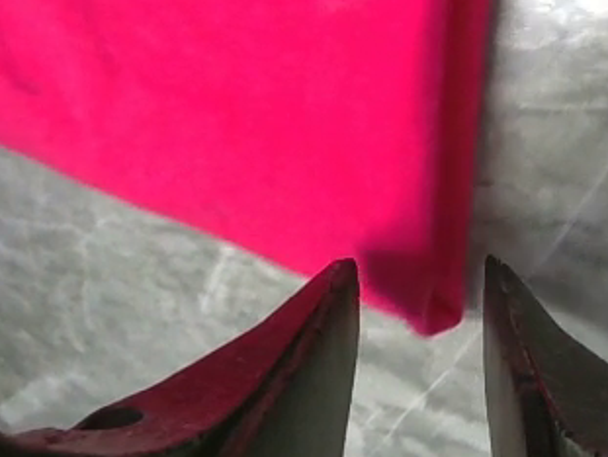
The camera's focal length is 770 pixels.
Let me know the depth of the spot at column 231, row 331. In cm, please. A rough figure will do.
23 centimeters
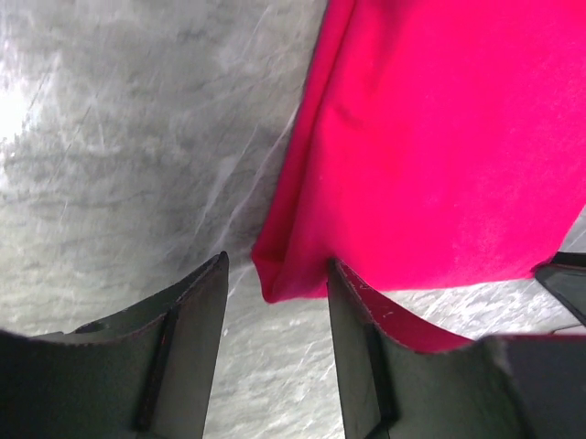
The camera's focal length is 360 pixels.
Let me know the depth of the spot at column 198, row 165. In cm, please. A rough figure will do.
13 centimeters
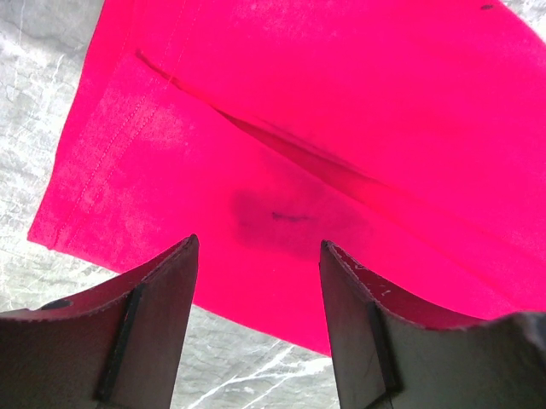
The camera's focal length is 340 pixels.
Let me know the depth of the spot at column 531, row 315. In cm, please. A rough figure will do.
3 centimeters
